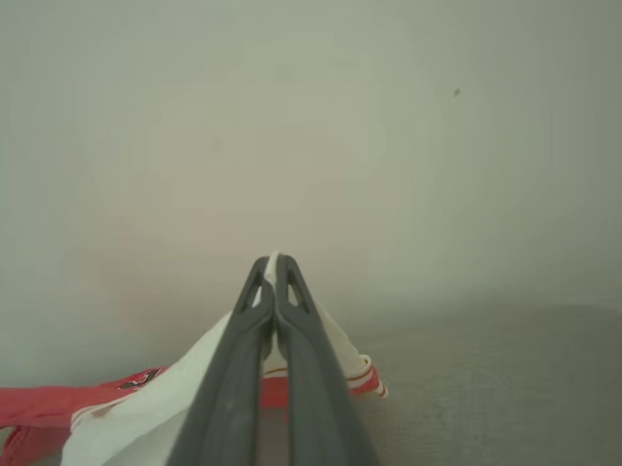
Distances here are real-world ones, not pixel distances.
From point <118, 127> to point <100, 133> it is one inch.
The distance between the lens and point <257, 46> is twelve inches.
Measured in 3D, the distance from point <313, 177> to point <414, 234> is six inches.
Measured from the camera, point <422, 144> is fourteen inches away.
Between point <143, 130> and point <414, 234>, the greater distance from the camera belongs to point <414, 234>.
